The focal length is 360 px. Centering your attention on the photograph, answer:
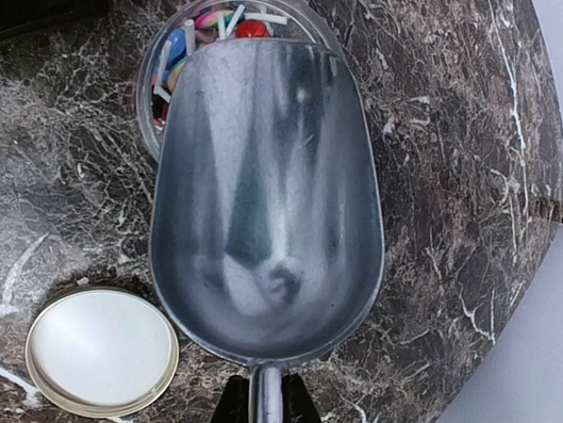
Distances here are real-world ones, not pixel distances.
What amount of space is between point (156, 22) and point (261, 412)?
169 millimetres

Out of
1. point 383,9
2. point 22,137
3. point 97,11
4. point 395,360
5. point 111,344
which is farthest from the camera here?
point 395,360

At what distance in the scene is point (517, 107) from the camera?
335 millimetres

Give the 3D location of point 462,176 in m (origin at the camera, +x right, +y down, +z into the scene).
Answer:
(0.162, -0.031, 0.298)

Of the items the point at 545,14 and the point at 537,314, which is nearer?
the point at 545,14

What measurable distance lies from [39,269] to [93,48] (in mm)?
110

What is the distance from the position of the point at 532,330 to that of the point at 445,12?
46.3 cm

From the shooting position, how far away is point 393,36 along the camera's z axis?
227 mm

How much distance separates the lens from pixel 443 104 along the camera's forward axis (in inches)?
10.49

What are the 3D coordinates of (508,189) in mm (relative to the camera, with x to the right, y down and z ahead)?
(253, -24, 353)

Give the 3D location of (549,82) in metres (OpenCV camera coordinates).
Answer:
(0.362, -0.169, 0.377)

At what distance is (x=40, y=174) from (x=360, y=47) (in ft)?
0.652

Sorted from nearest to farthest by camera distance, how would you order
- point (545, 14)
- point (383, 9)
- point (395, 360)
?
point (383, 9) → point (395, 360) → point (545, 14)

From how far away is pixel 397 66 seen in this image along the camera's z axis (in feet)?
0.767

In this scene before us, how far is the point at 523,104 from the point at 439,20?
179 mm

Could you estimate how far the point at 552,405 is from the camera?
37.1cm

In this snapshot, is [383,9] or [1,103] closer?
[1,103]

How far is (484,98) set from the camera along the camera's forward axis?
0.297 metres

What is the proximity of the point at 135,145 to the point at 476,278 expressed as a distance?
35.6 cm

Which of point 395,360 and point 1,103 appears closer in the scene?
point 1,103

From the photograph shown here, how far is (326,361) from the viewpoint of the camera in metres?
0.263

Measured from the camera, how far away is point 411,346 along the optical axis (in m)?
0.319

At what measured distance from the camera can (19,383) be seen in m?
0.153
